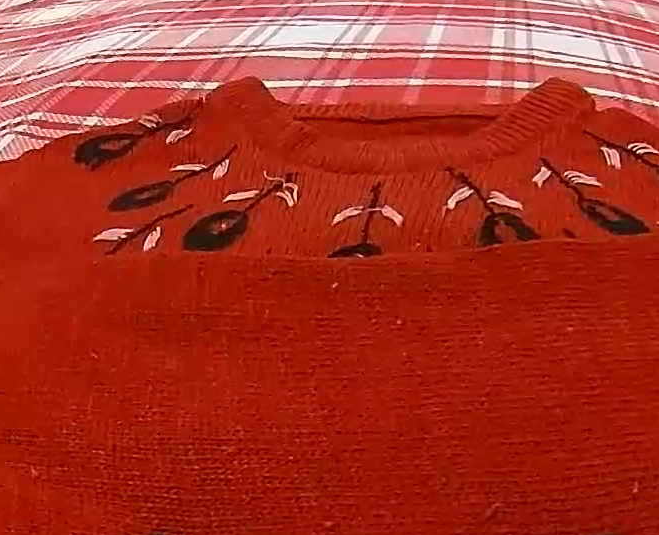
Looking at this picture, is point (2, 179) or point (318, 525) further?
point (2, 179)

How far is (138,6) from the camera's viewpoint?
515 millimetres

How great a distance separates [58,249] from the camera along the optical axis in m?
0.20

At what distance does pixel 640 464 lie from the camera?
11.3cm

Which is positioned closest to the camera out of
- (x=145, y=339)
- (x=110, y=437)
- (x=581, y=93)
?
(x=110, y=437)

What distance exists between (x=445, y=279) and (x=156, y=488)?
92 mm

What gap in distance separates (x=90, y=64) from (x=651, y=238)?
357mm

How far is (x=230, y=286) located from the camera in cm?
16.8

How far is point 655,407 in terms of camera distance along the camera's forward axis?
0.12 meters

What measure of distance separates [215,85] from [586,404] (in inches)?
10.26

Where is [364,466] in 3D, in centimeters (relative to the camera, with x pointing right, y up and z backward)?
(0.7, -4.0, -12.0)

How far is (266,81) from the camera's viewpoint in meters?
0.32

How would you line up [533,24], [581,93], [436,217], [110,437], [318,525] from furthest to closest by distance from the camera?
[533,24]
[581,93]
[436,217]
[110,437]
[318,525]

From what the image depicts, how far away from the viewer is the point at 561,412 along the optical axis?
0.414 ft

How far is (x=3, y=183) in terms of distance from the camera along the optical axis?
0.814 ft

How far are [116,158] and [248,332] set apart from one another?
0.459 ft

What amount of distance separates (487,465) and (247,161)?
16.0 cm

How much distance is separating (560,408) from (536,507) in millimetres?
26

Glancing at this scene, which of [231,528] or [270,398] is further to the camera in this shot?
[270,398]

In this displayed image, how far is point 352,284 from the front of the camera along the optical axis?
0.16m

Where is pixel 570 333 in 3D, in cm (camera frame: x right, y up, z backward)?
(6.0, -1.5, -14.5)

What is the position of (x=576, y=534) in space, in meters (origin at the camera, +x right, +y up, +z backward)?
(0.048, -0.050, -0.103)

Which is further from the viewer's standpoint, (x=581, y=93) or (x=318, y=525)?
(x=581, y=93)
